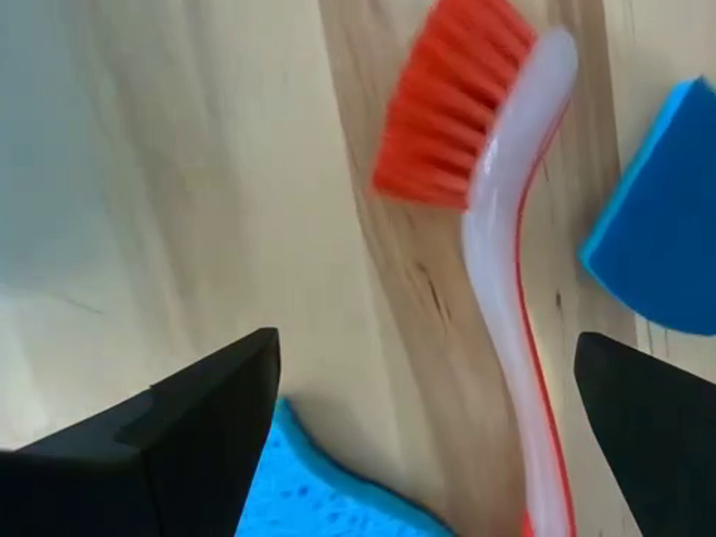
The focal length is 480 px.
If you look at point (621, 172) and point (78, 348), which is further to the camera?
point (78, 348)

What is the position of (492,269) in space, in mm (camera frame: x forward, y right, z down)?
(141, 40, 0)

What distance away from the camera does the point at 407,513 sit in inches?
6.71

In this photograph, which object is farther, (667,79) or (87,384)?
(87,384)

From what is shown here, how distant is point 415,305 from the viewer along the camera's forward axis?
0.550ft

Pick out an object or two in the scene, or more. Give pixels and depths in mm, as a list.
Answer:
- brush handle (512, 343): 152 mm

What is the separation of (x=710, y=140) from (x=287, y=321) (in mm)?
147

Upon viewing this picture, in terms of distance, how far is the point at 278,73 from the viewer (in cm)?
16.2

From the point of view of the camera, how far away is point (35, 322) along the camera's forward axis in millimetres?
187

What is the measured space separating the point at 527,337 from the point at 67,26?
184 millimetres

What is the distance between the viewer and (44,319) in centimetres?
18.7

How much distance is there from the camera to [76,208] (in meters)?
0.178

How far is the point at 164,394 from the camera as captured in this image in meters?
0.074

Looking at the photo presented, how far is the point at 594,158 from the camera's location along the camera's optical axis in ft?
0.500

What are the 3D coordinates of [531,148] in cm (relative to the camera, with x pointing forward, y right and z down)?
(12.9, 4.8, -3.3)

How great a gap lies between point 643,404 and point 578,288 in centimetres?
8.5

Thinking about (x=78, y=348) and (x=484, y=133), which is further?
(x=78, y=348)

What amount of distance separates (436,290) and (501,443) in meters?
0.062
